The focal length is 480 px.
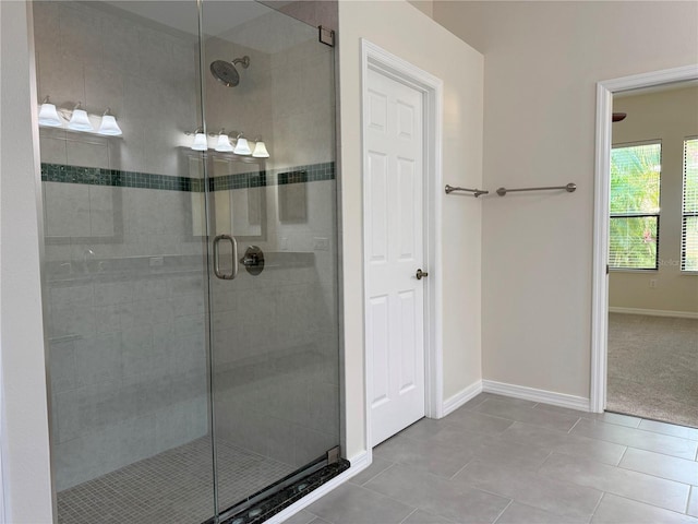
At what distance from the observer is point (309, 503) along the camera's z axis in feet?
7.27

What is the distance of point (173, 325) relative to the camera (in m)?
2.71

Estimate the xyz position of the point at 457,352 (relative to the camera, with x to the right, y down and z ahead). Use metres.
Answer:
(0.78, 0.64, 3.46)

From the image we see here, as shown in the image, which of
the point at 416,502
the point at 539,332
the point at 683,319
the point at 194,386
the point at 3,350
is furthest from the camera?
the point at 683,319

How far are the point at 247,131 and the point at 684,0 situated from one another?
271 centimetres

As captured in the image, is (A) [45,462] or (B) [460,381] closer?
(A) [45,462]

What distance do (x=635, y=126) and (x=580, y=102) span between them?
167 inches

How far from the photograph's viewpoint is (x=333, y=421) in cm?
247

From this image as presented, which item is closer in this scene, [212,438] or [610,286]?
[212,438]

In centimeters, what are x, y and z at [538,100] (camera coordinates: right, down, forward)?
(133, -113, 341)

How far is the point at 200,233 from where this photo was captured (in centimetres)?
252

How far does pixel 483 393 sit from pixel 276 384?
196cm

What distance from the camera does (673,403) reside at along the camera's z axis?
3.40m

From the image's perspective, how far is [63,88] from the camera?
220 cm

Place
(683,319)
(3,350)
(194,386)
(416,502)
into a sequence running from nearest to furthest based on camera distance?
1. (3,350)
2. (416,502)
3. (194,386)
4. (683,319)

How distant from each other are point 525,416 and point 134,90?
307cm

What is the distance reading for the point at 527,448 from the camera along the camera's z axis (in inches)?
108

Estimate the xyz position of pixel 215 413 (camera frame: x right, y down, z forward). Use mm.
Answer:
(-651, 736, 2359)

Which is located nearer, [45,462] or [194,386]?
[45,462]

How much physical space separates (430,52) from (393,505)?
261cm

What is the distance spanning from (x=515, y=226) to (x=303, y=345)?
76.7 inches

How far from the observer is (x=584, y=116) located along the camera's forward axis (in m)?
3.23

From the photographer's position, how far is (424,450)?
2746 millimetres
